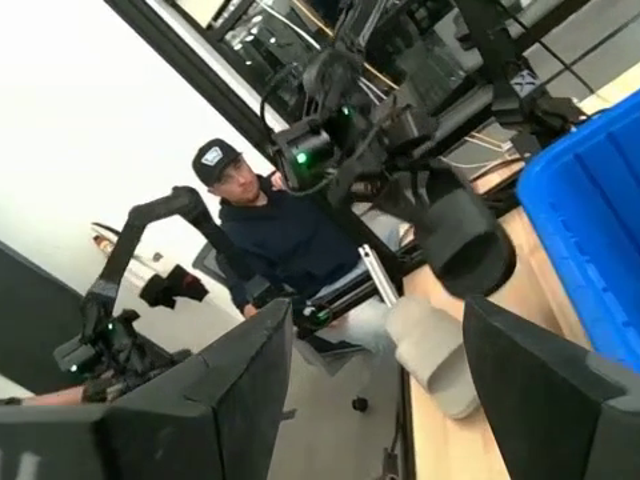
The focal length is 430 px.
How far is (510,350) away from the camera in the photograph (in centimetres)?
8.0

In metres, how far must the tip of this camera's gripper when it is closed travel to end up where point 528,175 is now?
0.362

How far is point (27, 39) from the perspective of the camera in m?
2.799

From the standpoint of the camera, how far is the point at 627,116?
37.9 centimetres

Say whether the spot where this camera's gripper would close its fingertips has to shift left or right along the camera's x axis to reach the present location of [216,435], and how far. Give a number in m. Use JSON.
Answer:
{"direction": "left", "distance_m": 0.030}

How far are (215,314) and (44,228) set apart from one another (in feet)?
4.160

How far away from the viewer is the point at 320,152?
1.681 ft

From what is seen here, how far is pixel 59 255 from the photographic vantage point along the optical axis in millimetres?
2960

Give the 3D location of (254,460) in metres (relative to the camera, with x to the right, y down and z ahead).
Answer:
(-0.011, 0.038, 0.076)

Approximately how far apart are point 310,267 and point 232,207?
0.454 metres

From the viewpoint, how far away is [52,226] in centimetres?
294.4

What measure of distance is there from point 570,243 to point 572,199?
0.107 m

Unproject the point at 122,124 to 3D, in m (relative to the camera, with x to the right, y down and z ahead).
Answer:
(-1.348, -0.789, 3.022)

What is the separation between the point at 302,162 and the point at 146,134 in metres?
2.908

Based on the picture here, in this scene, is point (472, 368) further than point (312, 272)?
No

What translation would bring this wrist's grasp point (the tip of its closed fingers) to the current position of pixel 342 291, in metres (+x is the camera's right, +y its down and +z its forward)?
(0.033, 0.094, 0.845)

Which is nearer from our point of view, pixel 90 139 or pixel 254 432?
pixel 254 432

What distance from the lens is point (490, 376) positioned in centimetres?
8.9

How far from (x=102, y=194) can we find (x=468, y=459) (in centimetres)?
308.0

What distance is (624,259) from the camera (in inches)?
17.71

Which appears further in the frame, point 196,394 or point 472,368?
point 472,368

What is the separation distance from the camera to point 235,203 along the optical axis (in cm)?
179.6

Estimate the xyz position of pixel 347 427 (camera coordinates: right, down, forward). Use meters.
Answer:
(0.130, 0.871, 2.008)

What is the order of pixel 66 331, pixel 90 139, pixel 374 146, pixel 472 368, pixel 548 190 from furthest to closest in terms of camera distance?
pixel 90 139 > pixel 66 331 > pixel 374 146 > pixel 548 190 > pixel 472 368

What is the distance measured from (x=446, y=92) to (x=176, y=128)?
98.82 inches

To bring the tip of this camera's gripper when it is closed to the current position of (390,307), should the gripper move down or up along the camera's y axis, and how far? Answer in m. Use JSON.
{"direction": "down", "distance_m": 0.099}

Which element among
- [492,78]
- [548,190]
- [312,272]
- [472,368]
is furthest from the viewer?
[312,272]
